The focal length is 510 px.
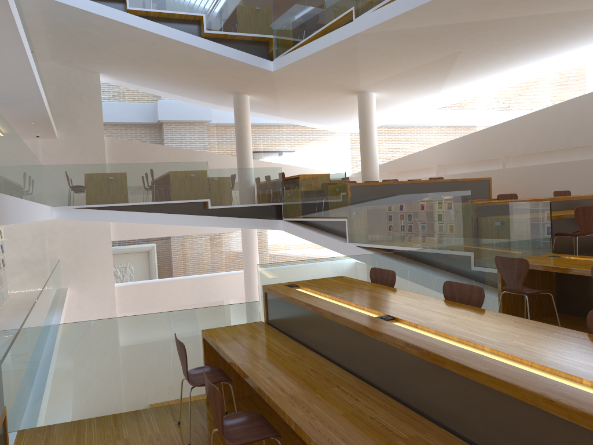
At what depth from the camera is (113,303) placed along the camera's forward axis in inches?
549

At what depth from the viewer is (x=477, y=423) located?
6.53 feet

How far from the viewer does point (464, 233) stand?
6462mm

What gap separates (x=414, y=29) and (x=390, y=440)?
715 cm

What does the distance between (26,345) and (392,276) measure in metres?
2.84

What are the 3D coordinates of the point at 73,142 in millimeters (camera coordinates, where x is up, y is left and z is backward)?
(2111, 5861, -13517)

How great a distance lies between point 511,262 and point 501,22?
468 cm

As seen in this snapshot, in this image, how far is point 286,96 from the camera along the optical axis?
43.2 ft

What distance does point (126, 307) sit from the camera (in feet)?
46.6

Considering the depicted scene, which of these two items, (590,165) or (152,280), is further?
(152,280)

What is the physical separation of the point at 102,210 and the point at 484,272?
728cm

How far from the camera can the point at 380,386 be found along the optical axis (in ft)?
8.70

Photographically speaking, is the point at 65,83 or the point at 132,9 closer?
the point at 132,9

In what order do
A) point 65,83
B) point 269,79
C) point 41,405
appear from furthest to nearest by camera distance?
point 65,83
point 269,79
point 41,405

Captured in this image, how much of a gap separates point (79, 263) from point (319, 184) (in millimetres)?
7575

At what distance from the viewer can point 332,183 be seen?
9.23m

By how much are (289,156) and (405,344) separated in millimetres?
14116

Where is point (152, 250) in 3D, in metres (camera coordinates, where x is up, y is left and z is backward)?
(-0.79, 4.11, -14.67)

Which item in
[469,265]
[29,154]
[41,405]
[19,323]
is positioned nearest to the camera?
[41,405]

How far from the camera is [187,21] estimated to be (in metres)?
10.6

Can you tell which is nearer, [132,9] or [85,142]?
[132,9]

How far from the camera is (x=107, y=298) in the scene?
45.6ft

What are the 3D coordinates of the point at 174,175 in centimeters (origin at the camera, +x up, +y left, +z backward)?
(93, 244, -1024)
